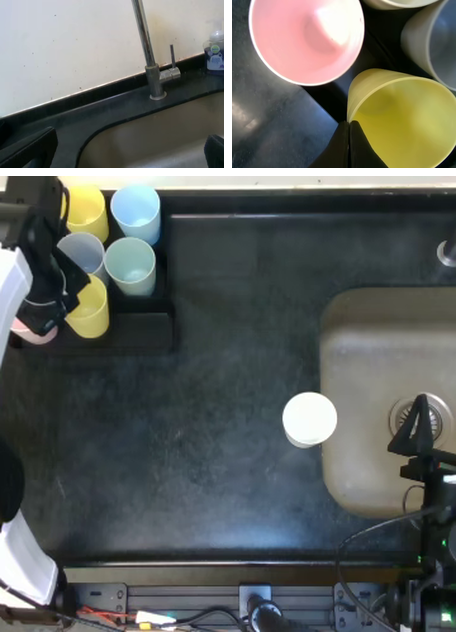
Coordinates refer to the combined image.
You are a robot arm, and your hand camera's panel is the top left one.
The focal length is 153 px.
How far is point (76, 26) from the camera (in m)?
0.42
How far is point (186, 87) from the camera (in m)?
0.41
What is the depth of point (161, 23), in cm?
44.0
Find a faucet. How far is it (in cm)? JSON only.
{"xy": [145, 46], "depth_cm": 36.8}
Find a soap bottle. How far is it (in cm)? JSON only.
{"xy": [220, 53], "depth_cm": 40.9}
